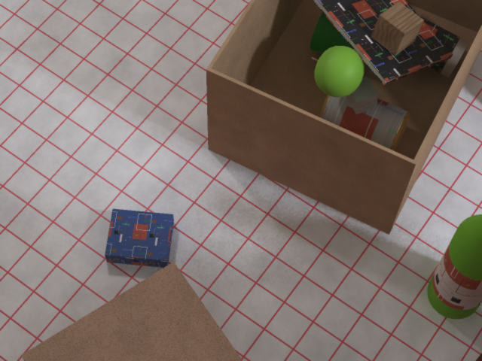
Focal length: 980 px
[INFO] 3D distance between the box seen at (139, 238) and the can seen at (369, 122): 1.2 feet
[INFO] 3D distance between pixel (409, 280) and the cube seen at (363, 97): 0.9 feet
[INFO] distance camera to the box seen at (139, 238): 4.6 feet
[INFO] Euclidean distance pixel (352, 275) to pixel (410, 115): 0.9 feet
